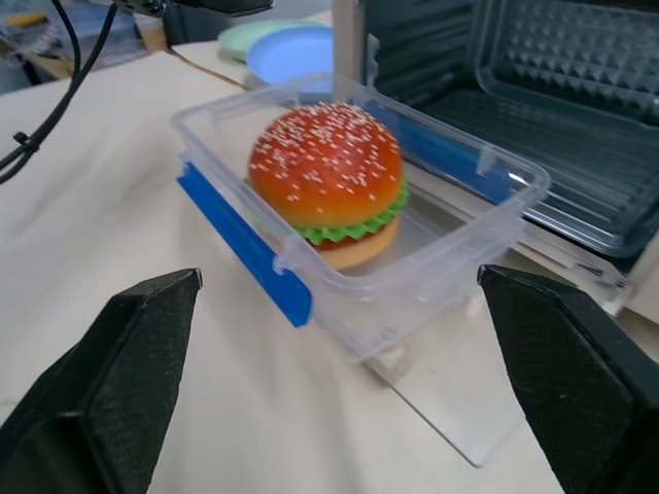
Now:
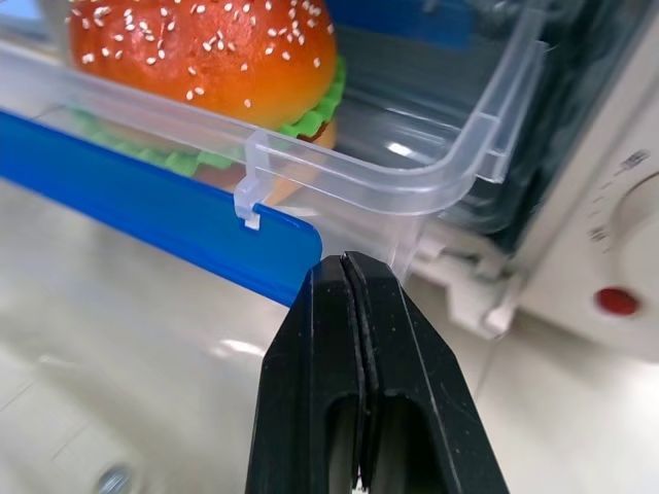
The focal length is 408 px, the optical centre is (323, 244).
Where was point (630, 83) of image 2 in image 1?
out of view
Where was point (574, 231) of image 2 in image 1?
out of view
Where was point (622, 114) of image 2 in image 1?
out of view
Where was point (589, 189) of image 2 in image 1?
out of view
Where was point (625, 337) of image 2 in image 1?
out of view
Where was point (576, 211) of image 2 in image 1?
out of view
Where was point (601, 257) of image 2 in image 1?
out of view
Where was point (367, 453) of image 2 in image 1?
on the gripper
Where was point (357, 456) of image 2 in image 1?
on the gripper
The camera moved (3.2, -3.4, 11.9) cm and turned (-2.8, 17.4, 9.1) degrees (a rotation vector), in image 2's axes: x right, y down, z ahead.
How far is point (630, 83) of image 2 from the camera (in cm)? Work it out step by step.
In image 1: out of view, so can't triangulate
Estimated depth ≈ 9.4 cm
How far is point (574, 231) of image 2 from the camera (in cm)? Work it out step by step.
In image 1: out of view, so can't triangulate
Estimated depth ≈ 11.9 cm
